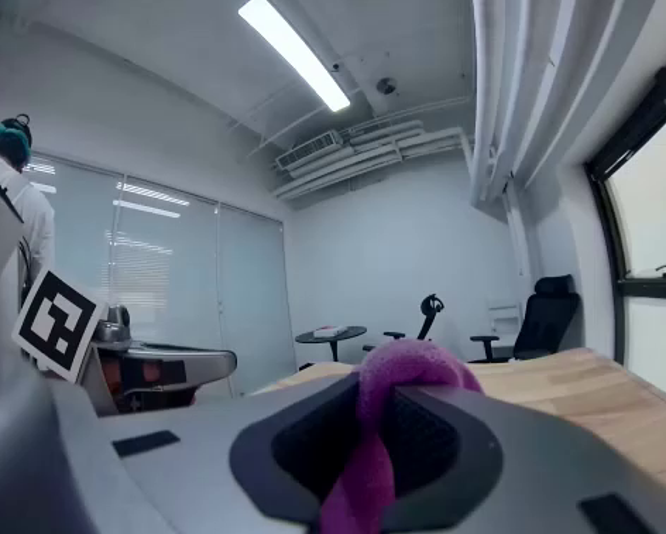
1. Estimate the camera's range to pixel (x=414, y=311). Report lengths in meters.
2.35 metres
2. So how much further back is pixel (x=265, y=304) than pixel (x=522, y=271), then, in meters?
1.35 metres
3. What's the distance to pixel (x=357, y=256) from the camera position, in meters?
2.79 metres
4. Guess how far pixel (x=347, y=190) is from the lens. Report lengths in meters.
2.99 metres
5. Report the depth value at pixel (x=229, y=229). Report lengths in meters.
2.54 metres
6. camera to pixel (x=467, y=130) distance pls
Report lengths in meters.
1.91 metres
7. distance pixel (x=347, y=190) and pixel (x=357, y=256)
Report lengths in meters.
1.00 metres
